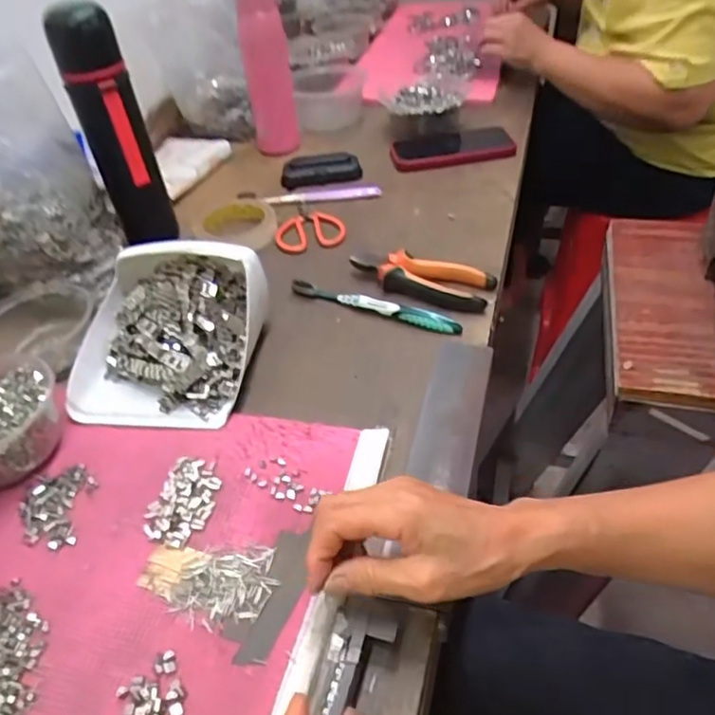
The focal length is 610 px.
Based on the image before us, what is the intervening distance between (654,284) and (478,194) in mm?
244

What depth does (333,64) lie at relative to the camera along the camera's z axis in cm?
103.7

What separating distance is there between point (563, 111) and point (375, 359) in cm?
72.5

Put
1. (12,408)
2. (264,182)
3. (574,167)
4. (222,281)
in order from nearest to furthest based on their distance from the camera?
(12,408) → (222,281) → (264,182) → (574,167)

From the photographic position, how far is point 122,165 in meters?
0.655

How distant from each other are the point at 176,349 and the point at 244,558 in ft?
0.667

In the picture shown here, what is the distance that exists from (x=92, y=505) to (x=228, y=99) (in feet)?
2.244

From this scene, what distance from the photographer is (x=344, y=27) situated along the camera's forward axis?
4.169ft

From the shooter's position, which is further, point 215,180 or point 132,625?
point 215,180

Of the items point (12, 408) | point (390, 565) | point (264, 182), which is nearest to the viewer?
point (390, 565)

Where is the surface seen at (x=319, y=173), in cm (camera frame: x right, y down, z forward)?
(-5.2, -24.9, 82.4)

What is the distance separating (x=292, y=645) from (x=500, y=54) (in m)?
0.981

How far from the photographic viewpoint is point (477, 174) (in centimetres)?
81.8

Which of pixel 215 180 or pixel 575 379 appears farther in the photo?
pixel 575 379

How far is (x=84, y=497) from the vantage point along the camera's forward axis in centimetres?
46.2

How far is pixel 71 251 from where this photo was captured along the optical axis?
0.615 metres

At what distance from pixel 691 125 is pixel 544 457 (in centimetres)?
59.7

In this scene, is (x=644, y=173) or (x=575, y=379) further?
(x=644, y=173)

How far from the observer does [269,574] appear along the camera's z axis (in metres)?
0.405

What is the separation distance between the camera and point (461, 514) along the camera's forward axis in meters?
0.345

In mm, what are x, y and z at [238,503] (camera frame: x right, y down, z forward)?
(-87, 107, 448)

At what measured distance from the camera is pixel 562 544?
0.346 m

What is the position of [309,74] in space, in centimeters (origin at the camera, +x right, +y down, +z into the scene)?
(-8.4, -49.4, 106.5)
